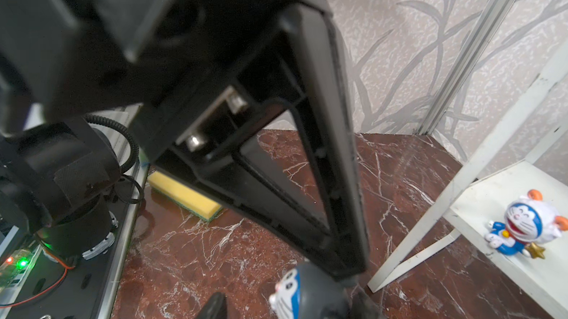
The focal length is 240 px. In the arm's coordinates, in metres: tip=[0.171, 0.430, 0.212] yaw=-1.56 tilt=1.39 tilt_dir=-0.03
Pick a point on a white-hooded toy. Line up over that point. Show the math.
White-hooded toy: pixel (536, 224)
Going straight down, the gripper lands at: (282, 302)
Error right in the picture ~ 0.179 m
Error up in the picture ~ 0.063 m
Picture right, in the arm's axes = (cos(yaw), sin(yaw)) = (cos(-1.56), sin(-1.56)) = (0.011, -1.000)
Picture up, in the arm's axes = (-sin(yaw), cos(yaw)) = (1.000, 0.011)
Move = error right * picture right + error up * picture up = 0.179 * (0.011, -1.000) + 0.063 * (1.000, 0.011) = (0.065, -0.178) m
New position = tip + move = (0.171, 0.430) + (0.065, -0.178) = (0.236, 0.252) m
Length of the move = sqrt(0.065**2 + (-0.178)**2) = 0.189 m
Lined up already (within 0.02 m)? 0.189 >= 0.02, so no
